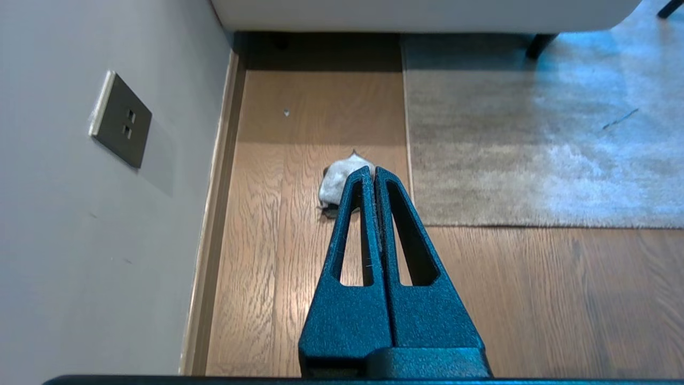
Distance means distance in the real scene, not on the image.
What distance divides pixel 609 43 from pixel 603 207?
0.476m

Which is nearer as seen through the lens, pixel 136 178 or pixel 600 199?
pixel 136 178

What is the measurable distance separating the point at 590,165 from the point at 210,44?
0.858 metres

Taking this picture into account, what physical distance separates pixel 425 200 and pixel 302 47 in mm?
511

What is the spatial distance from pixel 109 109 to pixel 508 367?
75.0 cm

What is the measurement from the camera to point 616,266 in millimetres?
712

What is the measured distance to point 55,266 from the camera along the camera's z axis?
32.1 cm

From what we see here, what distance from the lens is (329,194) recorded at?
680mm

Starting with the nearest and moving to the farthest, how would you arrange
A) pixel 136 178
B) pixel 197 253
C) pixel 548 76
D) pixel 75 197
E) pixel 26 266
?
pixel 26 266 < pixel 75 197 < pixel 136 178 < pixel 197 253 < pixel 548 76

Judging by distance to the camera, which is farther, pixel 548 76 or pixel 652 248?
pixel 548 76

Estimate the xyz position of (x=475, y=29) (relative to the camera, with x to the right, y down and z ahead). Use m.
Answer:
(0.277, -0.355, 0.729)

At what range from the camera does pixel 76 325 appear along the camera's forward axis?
0.349m

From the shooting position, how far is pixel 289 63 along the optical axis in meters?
0.886

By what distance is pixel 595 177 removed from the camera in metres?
0.769

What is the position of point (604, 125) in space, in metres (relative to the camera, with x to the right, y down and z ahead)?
(0.615, -0.172, 0.816)

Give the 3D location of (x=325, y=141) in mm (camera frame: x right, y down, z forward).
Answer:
(-43, -132, 807)

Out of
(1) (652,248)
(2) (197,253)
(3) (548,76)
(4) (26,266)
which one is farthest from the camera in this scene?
(3) (548,76)

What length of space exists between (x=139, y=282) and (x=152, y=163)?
0.529 ft

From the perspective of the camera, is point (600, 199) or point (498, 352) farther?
point (600, 199)

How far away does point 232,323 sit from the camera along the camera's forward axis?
0.671 metres

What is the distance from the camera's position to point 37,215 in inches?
11.80

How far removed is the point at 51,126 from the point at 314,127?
1.817ft

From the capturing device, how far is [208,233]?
66.8 cm
